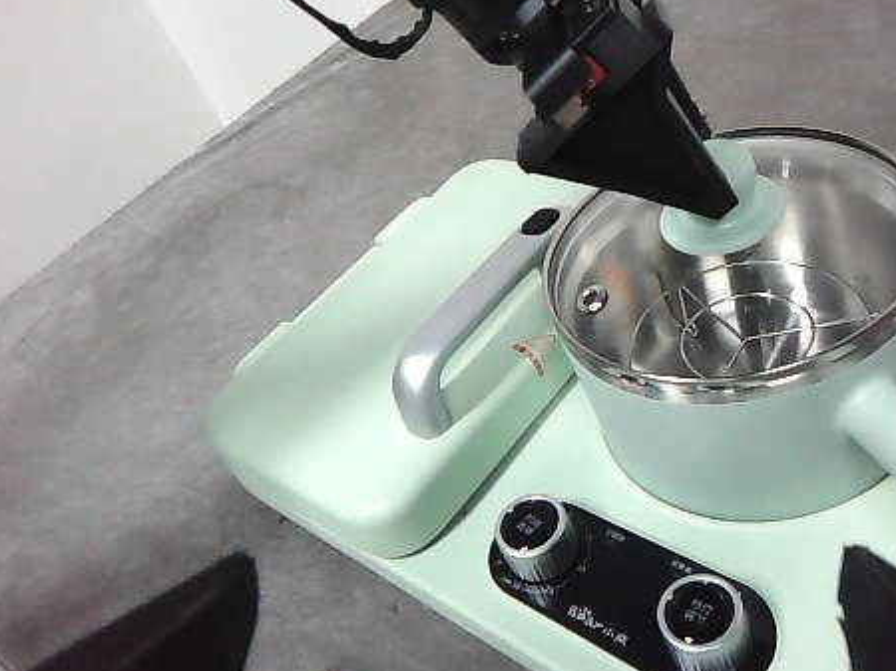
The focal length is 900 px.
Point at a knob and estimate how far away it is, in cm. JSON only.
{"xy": [538, 540], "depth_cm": 38.0}
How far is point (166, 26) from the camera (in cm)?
155.5
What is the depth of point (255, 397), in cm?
48.4
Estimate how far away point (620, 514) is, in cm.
39.9
